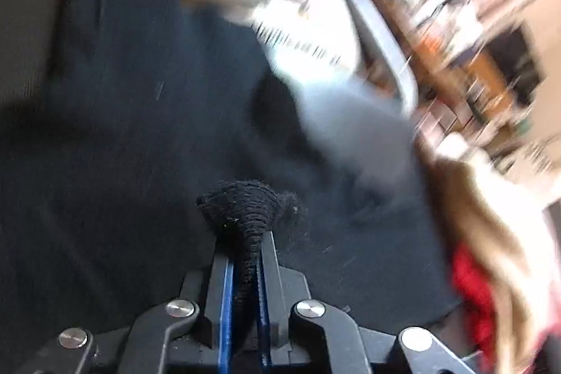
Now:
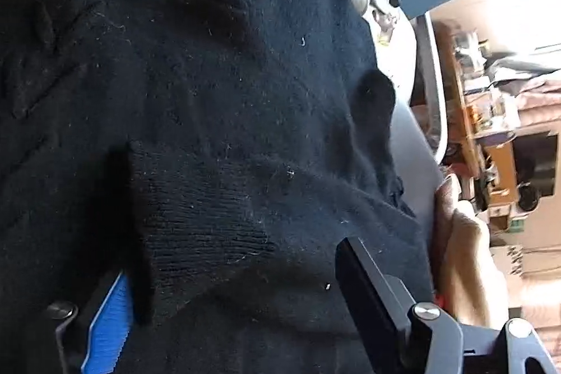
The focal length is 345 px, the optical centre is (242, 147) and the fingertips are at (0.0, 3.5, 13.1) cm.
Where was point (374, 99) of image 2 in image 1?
[266, 108]
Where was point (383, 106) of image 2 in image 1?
[281, 110]
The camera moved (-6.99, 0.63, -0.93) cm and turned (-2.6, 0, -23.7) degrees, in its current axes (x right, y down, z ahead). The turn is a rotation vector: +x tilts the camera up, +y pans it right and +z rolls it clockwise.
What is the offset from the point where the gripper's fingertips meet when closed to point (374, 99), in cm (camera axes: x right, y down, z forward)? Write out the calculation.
Same point in image 1: (266, 108)
Lens distortion: too large to triangulate
Depth ≈ 27.5 cm
Right of the camera ≈ 11.1 cm
Down from the camera ≈ -4.1 cm
From the fingertips = (right, down, depth) - fingertips = (11.1, -4.1, 27.5) - (0.0, 3.5, 13.1) = (11.1, -7.6, 14.4) cm
Is that point where the fingertips would close? no
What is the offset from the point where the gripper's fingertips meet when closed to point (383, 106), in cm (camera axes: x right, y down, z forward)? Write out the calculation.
Same point in image 1: (281, 110)
Lens distortion: too large to triangulate
Depth ≈ 27.6 cm
Right of the camera ≈ 12.1 cm
Down from the camera ≈ -3.5 cm
From the fingertips = (right, down, depth) - fingertips = (12.1, -3.5, 27.6) - (0.0, 3.5, 13.1) = (12.1, -7.0, 14.5) cm
Is that point where the fingertips would close? no
